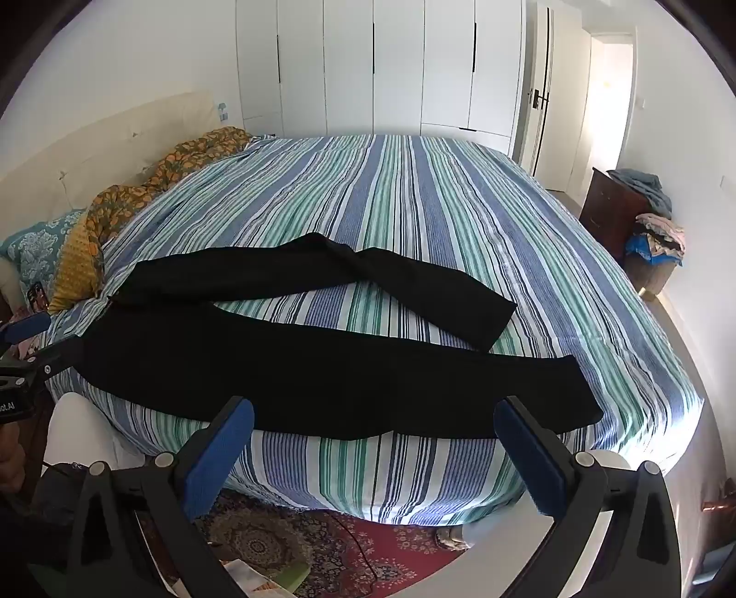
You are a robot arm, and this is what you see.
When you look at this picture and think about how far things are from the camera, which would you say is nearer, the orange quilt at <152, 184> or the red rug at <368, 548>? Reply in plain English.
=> the red rug
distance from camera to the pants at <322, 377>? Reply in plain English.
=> The depth is 0.342 m.
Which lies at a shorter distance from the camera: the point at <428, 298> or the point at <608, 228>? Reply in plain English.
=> the point at <428, 298>
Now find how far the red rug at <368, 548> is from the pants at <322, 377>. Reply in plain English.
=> Estimated: 0.533 m.
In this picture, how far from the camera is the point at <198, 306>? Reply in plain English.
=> I'd estimate 0.441 m.
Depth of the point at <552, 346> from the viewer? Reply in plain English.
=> 0.384 m.
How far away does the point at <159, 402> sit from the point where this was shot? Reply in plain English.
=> Looks like 0.303 m.
